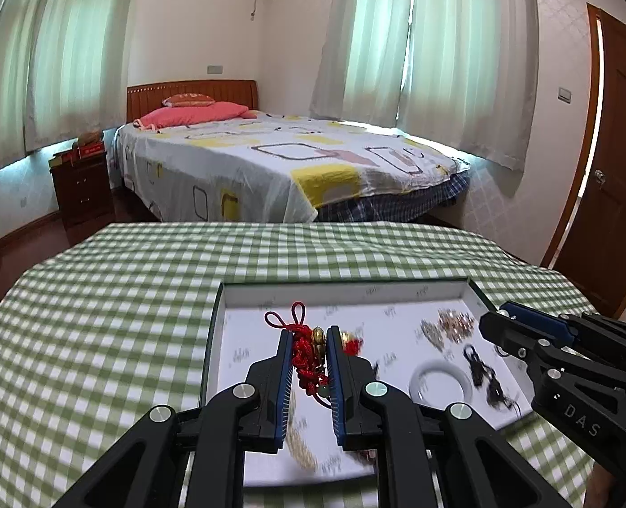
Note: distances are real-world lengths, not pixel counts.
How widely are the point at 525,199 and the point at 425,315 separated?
1617mm

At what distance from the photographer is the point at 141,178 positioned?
1266mm

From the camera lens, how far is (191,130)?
135.0 centimetres

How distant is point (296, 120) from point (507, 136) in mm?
1453

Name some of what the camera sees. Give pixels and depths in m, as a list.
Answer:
- red knot charm [307, 360]: 0.116 m

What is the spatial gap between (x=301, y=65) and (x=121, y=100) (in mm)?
1575

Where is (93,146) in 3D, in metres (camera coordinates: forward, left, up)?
(1.388, 1.560, 0.800)

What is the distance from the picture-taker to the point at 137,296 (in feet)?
0.991

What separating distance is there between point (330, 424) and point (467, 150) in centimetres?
172.6

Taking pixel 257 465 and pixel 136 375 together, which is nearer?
pixel 257 465

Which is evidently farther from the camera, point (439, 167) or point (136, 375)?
point (439, 167)

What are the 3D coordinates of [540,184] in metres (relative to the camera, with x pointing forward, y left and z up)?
(1.225, -1.394, 0.452)

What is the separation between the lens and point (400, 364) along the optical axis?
0.844 ft

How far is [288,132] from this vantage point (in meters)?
1.219

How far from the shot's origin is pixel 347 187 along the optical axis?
0.678 m

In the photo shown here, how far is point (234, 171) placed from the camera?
0.675 meters

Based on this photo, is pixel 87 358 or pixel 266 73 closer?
pixel 87 358

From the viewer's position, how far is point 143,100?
172.3 centimetres
